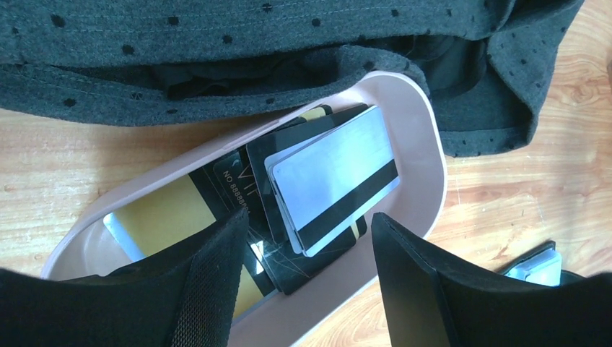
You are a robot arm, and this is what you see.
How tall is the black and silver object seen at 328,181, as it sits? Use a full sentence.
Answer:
The black and silver object seen at 328,181 rises 2.6 centimeters from the tabletop.
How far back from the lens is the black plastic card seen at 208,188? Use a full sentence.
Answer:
Relative to the camera, the black plastic card seen at 208,188 sits at a depth of 15.0 centimeters.
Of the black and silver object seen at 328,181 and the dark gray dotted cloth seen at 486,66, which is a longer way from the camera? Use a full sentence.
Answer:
Between the black and silver object seen at 328,181 and the dark gray dotted cloth seen at 486,66, the greater distance from the camera belongs to the dark gray dotted cloth.
